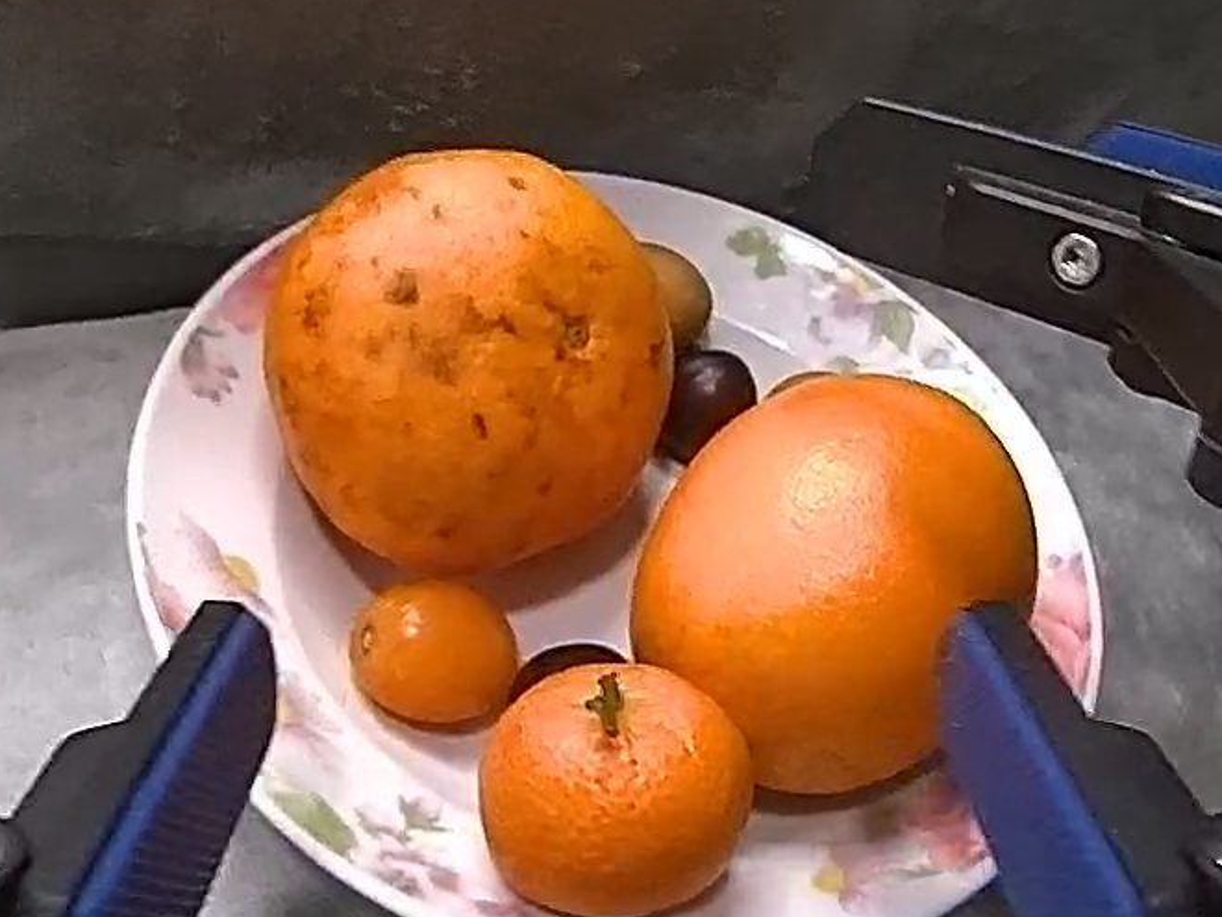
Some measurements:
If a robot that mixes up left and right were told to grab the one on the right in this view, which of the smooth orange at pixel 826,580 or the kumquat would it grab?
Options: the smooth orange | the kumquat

the kumquat

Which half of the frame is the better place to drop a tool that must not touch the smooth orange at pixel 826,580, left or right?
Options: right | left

left

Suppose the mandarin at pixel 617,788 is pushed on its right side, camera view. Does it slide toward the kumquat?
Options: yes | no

yes

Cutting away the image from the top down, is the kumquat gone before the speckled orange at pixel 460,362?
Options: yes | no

no

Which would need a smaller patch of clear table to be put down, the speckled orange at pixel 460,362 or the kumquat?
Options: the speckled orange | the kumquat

the kumquat

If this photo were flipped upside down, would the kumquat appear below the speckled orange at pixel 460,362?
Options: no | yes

no

